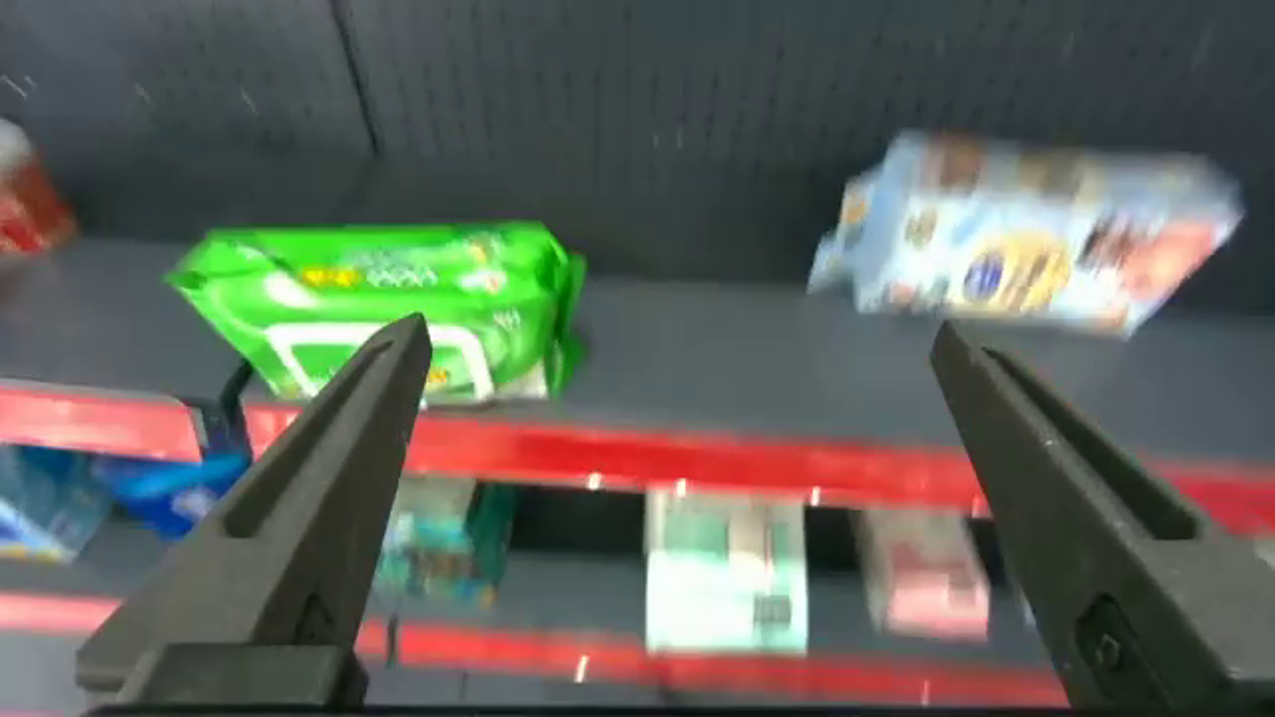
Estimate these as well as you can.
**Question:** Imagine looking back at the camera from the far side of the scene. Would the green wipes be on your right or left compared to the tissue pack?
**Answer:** right

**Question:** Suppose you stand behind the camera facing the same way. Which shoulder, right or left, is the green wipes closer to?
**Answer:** left

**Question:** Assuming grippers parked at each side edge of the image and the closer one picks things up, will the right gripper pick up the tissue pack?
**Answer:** yes

